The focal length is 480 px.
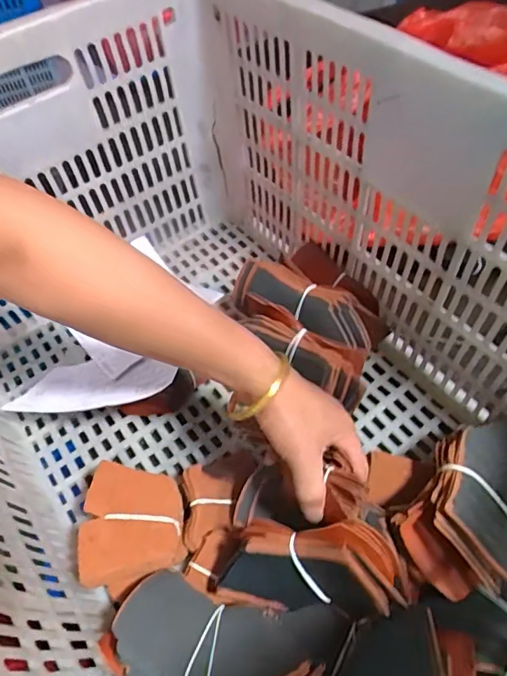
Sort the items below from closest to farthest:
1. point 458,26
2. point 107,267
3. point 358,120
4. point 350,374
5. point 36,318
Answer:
point 107,267 < point 358,120 < point 350,374 < point 36,318 < point 458,26

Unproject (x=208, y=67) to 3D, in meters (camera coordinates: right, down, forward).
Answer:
(-0.051, -0.306, 0.541)

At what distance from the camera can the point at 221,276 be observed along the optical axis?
638 millimetres

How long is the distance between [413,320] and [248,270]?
18.5cm

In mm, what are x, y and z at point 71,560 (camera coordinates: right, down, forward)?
(-160, 196, 421)

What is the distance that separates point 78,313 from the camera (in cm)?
32.3

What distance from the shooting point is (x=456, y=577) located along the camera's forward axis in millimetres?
368

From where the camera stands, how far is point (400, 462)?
45.2cm

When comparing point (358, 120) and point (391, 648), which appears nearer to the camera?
point (391, 648)

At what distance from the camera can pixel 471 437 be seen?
411mm

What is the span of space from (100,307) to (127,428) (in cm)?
24.0

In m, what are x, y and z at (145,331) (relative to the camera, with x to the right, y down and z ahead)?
(-0.075, -0.005, 0.331)

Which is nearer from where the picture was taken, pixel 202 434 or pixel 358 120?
pixel 358 120

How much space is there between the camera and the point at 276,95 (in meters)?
0.50

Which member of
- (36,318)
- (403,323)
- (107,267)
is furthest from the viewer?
(36,318)

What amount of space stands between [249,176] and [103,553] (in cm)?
45.7

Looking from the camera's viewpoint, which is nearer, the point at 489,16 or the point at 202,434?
the point at 202,434

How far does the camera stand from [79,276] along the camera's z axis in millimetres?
303

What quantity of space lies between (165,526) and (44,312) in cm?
20.7

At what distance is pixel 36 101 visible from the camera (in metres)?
0.47

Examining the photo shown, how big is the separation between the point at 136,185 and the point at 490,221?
0.41 m

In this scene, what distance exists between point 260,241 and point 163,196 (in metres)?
0.14

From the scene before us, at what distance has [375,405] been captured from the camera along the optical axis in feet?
1.68
